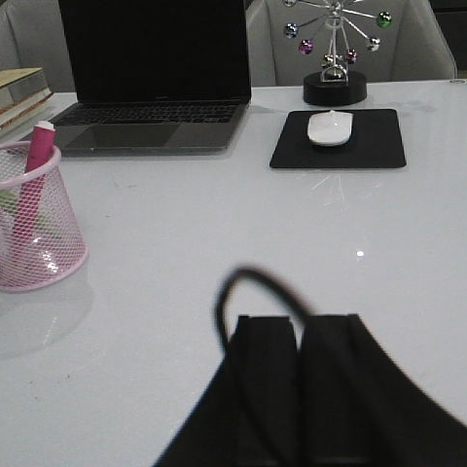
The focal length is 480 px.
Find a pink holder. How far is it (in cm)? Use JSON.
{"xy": [33, 243], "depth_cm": 39.0}
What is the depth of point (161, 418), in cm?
29.0
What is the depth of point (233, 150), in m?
0.634
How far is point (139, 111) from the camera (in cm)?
76.4
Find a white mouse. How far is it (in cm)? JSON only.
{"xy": [329, 128], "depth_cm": 62.7}
